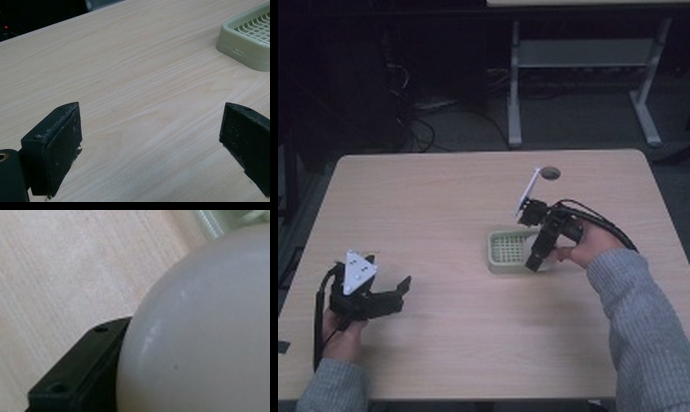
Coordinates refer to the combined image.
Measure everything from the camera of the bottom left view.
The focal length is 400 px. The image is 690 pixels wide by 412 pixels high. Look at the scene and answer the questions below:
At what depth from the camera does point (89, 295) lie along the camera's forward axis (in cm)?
17.5

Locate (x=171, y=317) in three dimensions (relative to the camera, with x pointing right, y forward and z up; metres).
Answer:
(0.007, 0.073, -0.001)

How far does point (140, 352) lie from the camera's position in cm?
7.7

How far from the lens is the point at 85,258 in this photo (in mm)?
173

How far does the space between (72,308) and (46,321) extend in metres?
0.013

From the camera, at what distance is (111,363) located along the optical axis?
83mm

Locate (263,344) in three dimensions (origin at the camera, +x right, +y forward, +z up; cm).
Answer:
(2.3, 6.8, -0.6)

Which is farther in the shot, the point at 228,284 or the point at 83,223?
the point at 83,223

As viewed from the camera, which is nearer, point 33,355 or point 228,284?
point 228,284

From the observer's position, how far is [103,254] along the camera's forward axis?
171 millimetres

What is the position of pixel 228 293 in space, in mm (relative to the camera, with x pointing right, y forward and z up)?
(17, 70, 3)

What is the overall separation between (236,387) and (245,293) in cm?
1.7

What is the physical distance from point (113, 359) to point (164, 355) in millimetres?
13

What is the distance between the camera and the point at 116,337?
0.090 metres

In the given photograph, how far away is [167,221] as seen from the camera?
161 mm

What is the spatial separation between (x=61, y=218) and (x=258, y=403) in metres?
0.129

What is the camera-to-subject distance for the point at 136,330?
0.256 feet

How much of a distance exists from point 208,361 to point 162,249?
3.85 inches

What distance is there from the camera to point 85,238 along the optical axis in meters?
0.172
